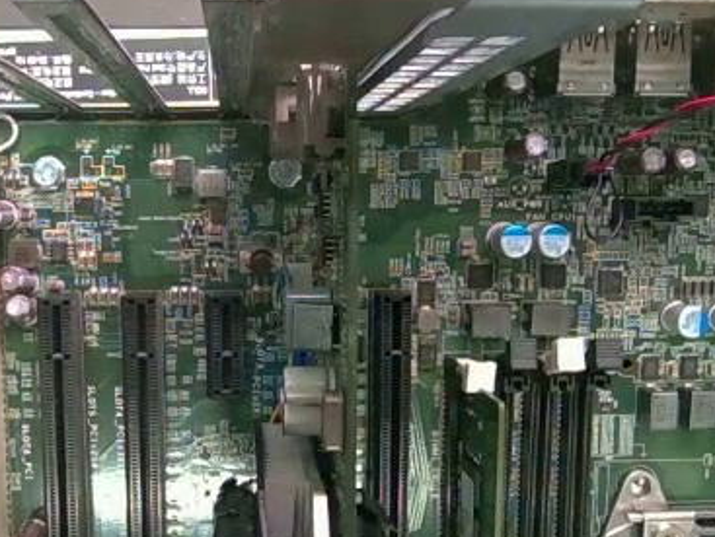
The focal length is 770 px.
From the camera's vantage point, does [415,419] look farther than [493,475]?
Yes

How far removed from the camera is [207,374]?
0.615 ft

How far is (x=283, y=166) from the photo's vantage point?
0.620ft

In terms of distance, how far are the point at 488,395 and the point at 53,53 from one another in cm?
13.1

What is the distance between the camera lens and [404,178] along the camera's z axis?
0.195m

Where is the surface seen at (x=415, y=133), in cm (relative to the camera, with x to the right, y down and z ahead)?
(1.4, -3.4, 19.4)

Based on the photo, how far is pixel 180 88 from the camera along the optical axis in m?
0.185

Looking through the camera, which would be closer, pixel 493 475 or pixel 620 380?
pixel 493 475

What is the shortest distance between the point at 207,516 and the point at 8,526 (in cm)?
5.0

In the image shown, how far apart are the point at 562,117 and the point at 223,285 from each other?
9.4 centimetres

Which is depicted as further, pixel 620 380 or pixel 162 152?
pixel 620 380

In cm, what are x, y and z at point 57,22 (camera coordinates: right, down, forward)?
(-3.7, -3.0, 9.0)

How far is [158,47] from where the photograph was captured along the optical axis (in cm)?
18.4

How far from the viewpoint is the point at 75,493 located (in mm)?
186

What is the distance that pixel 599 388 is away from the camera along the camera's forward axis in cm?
20.2

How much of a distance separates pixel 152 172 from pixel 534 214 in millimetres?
96

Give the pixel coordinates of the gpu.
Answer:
(297, 442)

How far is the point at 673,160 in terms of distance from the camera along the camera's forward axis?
7.62 inches

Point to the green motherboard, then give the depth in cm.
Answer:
(119,187), 18.4 cm
